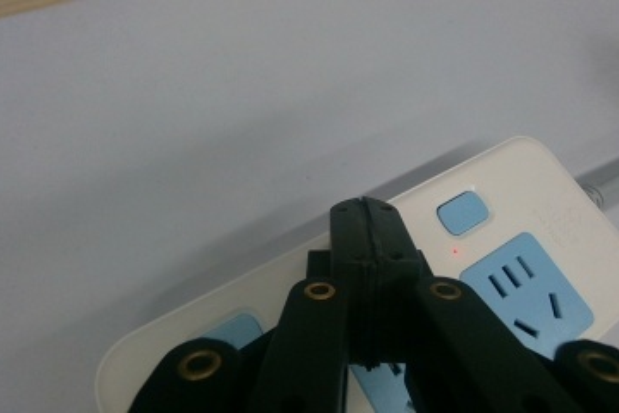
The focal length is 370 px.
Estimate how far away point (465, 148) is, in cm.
17.4
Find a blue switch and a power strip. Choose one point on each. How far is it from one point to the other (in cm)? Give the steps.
Blue switch: at (465, 210), depth ≈ 12.4 cm
Power strip: at (509, 229), depth ≈ 12.4 cm
Difference across the image ≈ 1.6 cm
Depth difference = 12.4 - 12.4 = 0.0 cm
Total distance = √(difference across the image² + depth difference²) = √(1.6² + 0.0²) = 1.6 cm
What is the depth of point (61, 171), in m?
0.14
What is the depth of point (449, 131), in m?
0.18
